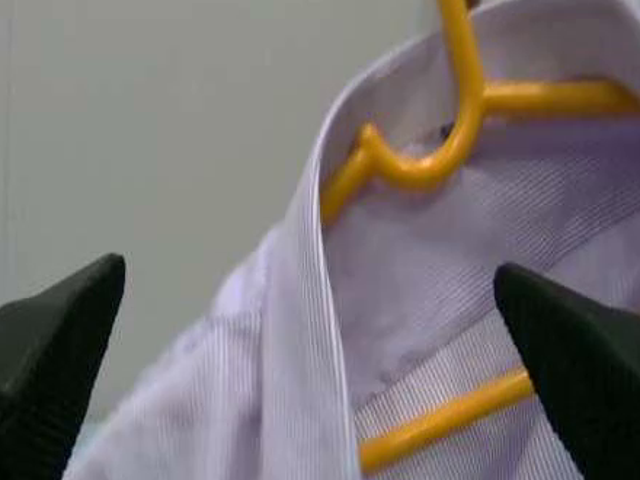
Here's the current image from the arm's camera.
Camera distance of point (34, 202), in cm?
approximately 51.4 centimeters

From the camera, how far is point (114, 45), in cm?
approximately 56.5 centimeters

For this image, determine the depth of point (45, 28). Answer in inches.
approximately 20.1 inches

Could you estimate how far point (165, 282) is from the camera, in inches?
approximately 24.8 inches

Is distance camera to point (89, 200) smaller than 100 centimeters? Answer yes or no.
yes

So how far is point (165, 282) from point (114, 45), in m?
approximately 0.235 meters

